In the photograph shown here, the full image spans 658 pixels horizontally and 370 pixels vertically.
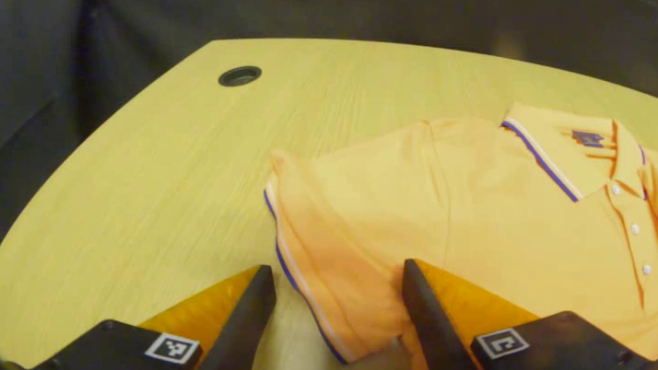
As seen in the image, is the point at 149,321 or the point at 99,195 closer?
the point at 149,321

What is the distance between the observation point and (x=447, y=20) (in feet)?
1.193

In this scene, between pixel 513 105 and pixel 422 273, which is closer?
pixel 422 273

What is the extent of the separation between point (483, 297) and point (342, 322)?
71 millimetres

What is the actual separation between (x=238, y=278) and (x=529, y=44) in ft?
1.741

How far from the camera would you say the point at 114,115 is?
0.935 ft

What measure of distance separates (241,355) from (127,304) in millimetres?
107

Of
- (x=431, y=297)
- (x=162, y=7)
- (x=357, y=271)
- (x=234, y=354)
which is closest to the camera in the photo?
(x=234, y=354)

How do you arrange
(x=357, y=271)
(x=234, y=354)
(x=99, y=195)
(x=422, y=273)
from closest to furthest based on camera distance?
(x=234, y=354), (x=422, y=273), (x=357, y=271), (x=99, y=195)

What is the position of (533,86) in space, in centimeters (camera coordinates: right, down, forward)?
(27.9, -14.1, 31.0)

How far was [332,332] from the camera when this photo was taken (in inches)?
5.27

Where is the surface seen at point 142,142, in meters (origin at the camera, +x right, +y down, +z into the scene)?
(-0.187, -0.042, 0.250)

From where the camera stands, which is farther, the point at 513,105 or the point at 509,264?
the point at 513,105

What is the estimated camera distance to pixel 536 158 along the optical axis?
0.207 meters

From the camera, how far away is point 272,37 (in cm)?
45.5

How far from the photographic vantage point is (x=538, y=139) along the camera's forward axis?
8.58 inches

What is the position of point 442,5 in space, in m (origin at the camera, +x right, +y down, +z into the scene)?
(0.175, -0.305, 0.344)

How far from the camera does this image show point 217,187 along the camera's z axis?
21.0cm

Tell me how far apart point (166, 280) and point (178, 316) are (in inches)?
3.02

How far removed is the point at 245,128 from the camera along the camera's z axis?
10.31 inches

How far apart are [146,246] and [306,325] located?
0.121 m

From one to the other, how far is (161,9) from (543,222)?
28.24 inches

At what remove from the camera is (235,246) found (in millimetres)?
175
